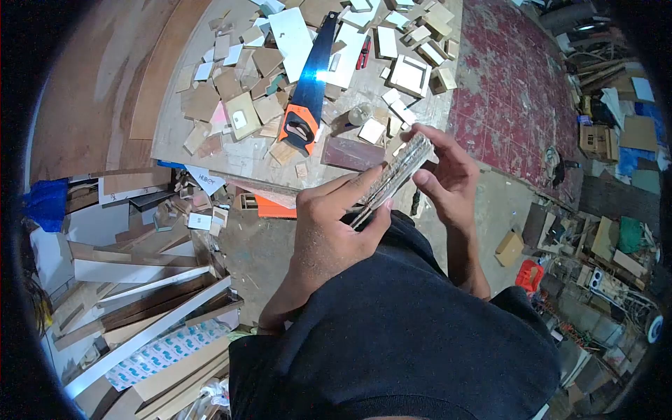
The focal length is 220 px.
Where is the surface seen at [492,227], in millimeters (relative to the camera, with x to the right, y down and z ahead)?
(1349, 93, 1688)

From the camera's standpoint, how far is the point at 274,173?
676 mm

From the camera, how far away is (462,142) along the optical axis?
1360 millimetres

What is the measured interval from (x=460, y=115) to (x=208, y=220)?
1.999m

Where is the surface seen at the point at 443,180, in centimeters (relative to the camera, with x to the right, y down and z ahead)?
(13.0, -5.1, 27.2)

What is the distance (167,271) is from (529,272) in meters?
3.490

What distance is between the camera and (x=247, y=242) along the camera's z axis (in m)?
1.457

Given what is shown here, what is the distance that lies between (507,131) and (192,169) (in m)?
2.447

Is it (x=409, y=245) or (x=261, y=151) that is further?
(x=261, y=151)

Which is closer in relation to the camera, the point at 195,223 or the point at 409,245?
the point at 409,245

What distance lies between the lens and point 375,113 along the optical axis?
0.668 meters

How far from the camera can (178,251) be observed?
1.205 m

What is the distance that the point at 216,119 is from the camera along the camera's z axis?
23.52 inches

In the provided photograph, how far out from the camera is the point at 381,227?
22.3 cm

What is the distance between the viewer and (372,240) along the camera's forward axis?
219 millimetres

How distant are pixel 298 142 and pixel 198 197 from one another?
1098mm

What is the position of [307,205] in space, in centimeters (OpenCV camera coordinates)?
(-3.6, -1.0, 19.0)

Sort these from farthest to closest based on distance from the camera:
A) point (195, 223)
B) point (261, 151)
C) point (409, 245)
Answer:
1. point (195, 223)
2. point (261, 151)
3. point (409, 245)

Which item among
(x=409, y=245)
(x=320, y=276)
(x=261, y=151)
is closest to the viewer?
(x=320, y=276)

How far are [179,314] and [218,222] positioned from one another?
0.738 meters

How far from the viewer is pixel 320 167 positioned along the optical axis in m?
0.695

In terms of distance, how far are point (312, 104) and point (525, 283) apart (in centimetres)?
277.4
